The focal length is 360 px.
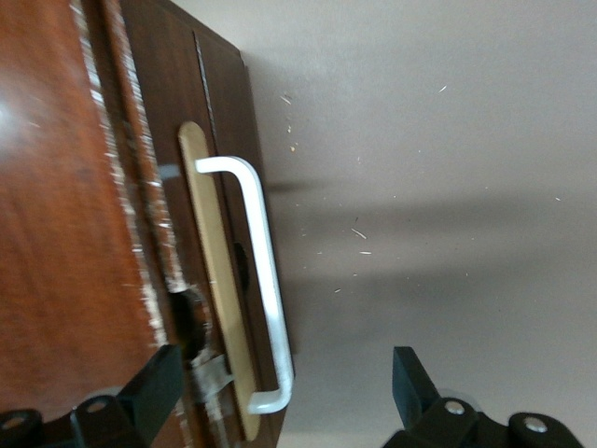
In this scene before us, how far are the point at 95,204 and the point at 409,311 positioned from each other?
30.9cm

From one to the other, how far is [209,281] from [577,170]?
32.5cm

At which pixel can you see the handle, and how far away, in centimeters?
(266,281), 20.5 centimeters

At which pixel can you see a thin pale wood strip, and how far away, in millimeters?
(219,299), 193 millimeters

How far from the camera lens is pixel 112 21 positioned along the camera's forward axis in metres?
0.14

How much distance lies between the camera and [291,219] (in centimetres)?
36.1

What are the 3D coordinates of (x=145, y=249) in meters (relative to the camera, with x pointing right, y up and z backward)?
(-0.069, -0.010, -0.161)

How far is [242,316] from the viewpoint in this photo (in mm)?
218

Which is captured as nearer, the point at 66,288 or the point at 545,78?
the point at 66,288

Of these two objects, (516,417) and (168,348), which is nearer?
(516,417)

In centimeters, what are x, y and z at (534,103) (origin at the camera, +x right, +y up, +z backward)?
(19.8, 10.6, -30.4)

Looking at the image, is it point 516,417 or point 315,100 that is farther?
point 315,100

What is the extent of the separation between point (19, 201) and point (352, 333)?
1.032ft

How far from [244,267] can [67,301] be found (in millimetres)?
95

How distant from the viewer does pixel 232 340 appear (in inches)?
8.01

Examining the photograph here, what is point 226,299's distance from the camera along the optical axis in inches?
7.80

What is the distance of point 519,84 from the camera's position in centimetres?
30.2

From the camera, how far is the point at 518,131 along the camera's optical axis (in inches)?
12.28

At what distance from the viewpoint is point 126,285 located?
0.16 meters
